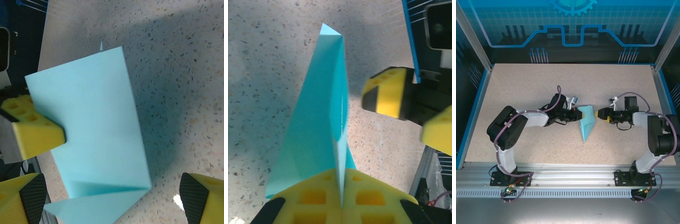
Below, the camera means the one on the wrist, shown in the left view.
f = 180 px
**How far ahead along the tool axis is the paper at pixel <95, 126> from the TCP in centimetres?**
4.6cm

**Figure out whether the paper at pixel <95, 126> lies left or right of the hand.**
left

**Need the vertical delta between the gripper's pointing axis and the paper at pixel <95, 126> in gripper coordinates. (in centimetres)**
up 0.6cm

